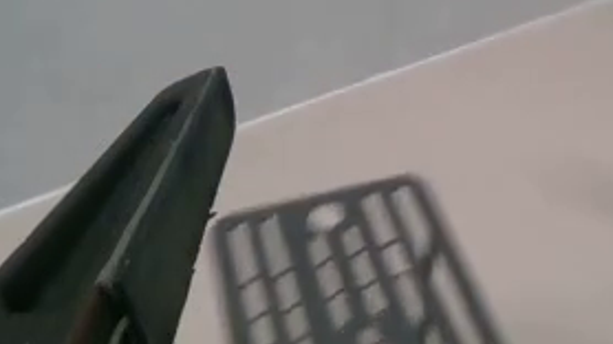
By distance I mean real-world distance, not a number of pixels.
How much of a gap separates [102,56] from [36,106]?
0.070m

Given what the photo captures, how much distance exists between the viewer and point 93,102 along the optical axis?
700 millimetres

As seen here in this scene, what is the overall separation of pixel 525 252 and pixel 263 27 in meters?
0.347

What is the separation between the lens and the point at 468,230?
0.656 metres

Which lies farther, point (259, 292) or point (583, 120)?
point (583, 120)

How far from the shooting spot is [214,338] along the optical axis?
575 millimetres

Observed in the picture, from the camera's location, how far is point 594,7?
1012 millimetres

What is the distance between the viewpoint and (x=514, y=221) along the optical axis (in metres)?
0.661

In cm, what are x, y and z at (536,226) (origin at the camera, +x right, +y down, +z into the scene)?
(21.7, 5.2, 65.6)

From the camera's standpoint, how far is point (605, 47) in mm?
968

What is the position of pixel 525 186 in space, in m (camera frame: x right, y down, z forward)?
(0.222, 0.015, 0.706)

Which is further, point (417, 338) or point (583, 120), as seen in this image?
point (583, 120)

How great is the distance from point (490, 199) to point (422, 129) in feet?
0.475

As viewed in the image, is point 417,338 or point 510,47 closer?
point 417,338

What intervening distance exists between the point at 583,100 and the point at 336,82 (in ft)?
1.012

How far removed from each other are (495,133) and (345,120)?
17.1cm

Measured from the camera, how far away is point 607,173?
0.719 meters

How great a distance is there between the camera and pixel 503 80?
895 millimetres

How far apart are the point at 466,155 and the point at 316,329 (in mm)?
488

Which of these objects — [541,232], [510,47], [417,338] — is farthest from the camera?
[510,47]

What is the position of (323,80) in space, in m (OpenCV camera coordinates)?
(0.020, -0.104, 0.819)

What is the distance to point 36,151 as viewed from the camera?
697mm

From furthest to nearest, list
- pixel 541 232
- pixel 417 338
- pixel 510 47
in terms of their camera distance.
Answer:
pixel 510 47 > pixel 541 232 > pixel 417 338
